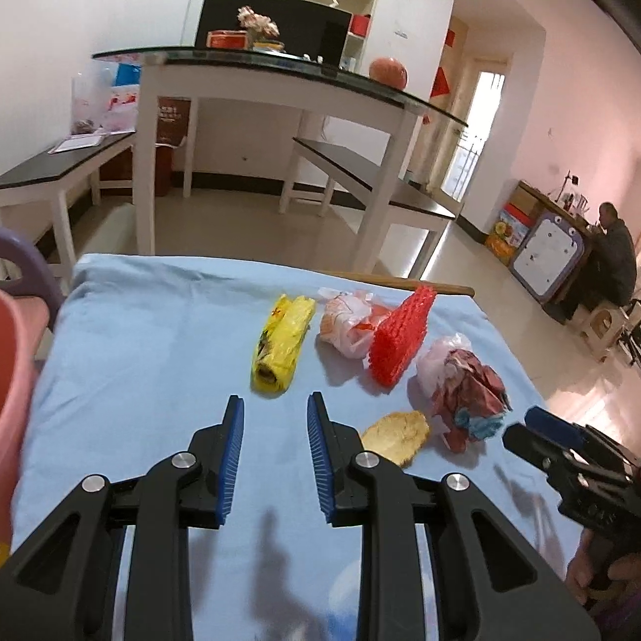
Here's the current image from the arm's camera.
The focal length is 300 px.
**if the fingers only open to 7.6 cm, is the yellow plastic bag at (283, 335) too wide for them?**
no

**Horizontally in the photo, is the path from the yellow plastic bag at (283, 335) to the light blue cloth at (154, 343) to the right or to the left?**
left

